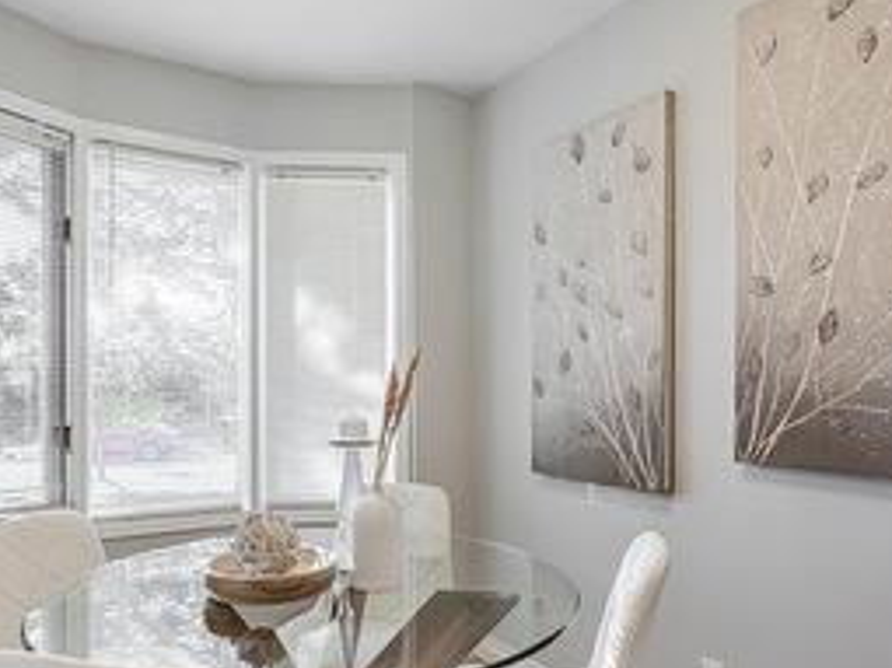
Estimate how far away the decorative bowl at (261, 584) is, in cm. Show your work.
Endpoints: (203, 581), (335, 575)
True size ≈ 28.1 cm
Size in pixels = sqrt((335 - 203)^2 + (581 - 575)^2) = 132 px
Focal length ≈ 830 px
Distance from the camera = focal length * true size / size in pixels = 830 * 28.1 / 132 = 176.7 cm
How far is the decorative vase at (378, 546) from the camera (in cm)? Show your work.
Endpoints: (374, 488), (374, 592)
True size ≈ 23.4 cm
Size in pixels = 592 - 488 = 104 px
Distance from the camera = focal length * true size / size in pixels = 830 * 23.4 / 104 = 186.8 cm
